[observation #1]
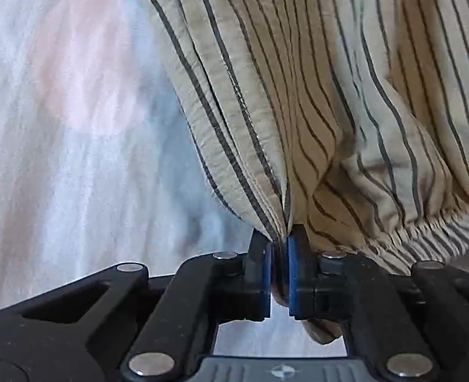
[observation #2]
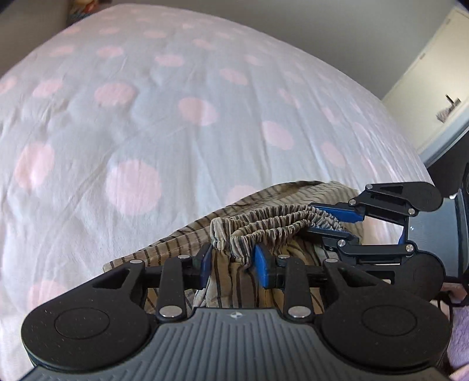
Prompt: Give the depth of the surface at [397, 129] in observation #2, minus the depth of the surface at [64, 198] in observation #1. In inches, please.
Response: 30 inches

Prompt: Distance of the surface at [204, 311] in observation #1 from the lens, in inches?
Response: Around 3 inches

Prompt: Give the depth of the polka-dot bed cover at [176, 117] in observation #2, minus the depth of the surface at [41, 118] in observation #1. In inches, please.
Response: 4 inches

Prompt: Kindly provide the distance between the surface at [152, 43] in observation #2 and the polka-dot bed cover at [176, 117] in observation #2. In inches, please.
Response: Around 11 inches

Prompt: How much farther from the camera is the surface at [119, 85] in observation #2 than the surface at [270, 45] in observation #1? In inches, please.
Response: 3 inches

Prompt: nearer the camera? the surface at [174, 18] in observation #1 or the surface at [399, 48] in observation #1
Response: The surface at [174, 18] in observation #1

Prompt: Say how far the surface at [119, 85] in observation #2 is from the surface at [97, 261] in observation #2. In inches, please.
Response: Around 11 inches

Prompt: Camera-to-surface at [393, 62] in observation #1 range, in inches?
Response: Around 9 inches

